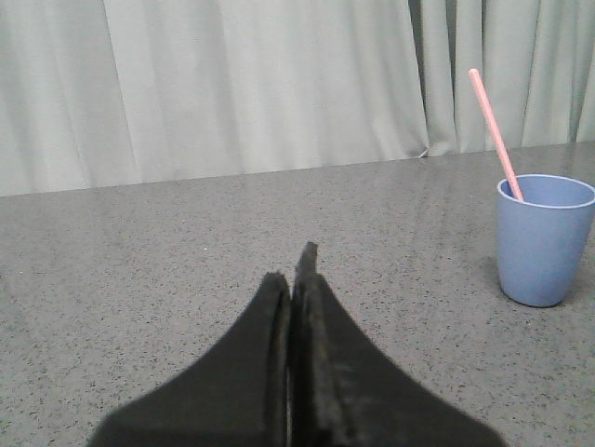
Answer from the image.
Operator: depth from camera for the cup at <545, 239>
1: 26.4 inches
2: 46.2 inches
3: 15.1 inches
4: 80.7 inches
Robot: 3: 15.1 inches
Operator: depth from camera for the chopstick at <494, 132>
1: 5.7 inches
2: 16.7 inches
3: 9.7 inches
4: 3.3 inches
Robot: 2: 16.7 inches
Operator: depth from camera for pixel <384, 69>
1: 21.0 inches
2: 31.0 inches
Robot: 2: 31.0 inches
